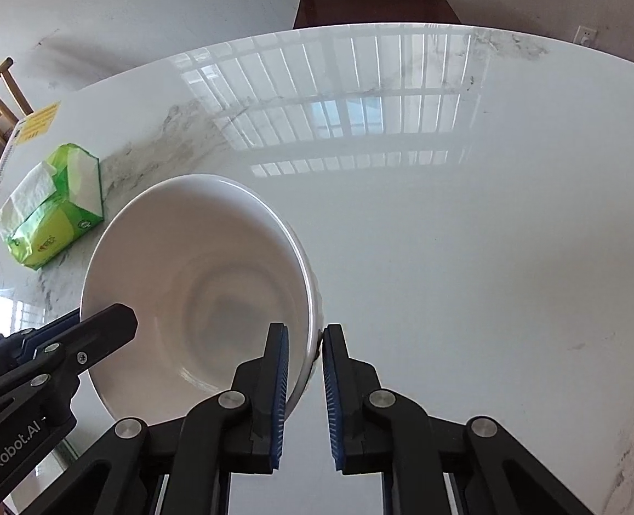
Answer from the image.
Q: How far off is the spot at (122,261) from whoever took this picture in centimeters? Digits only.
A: 14.2
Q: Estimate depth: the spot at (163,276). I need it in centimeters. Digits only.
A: 15.6
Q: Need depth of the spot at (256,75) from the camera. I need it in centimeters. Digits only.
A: 32.7
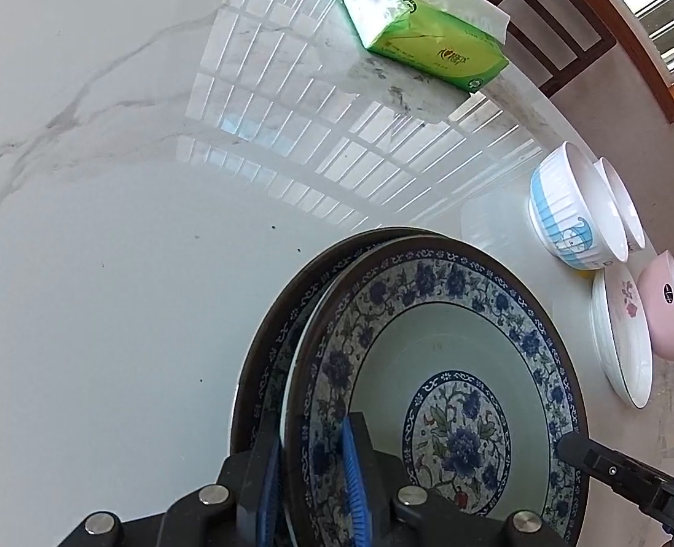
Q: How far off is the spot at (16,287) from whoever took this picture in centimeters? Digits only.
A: 10.5
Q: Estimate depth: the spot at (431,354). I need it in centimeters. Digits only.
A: 16.8
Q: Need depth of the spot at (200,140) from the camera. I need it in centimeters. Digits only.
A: 16.7
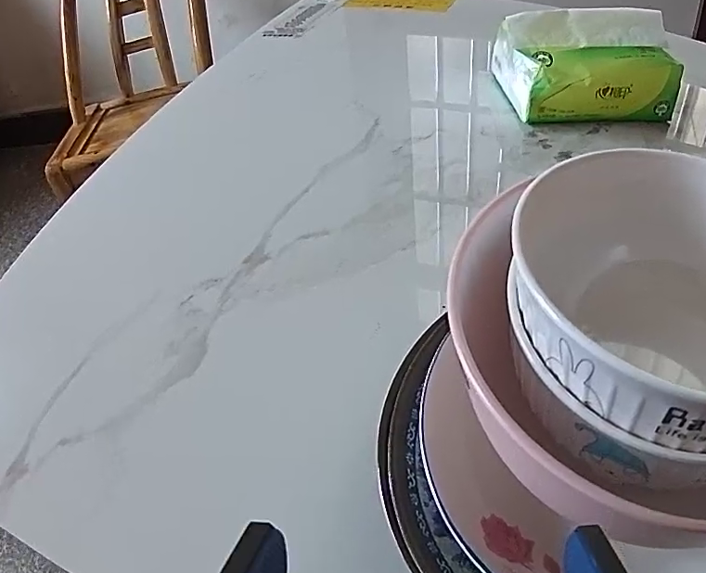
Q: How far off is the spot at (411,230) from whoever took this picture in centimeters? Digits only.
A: 34.4
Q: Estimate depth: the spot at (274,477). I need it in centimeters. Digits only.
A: 24.5
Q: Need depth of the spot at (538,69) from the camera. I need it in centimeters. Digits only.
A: 38.1
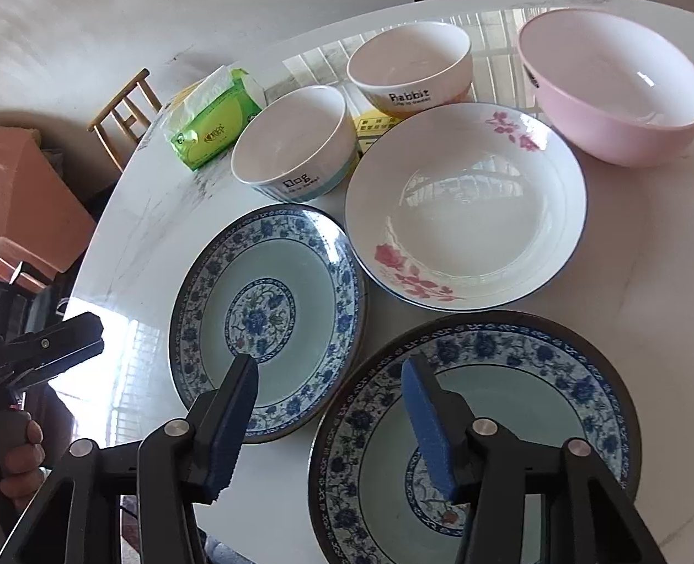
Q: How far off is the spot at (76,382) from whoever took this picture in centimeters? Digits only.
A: 39.4
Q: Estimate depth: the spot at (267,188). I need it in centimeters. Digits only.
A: 25.5
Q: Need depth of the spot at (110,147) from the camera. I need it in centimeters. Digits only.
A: 115.4
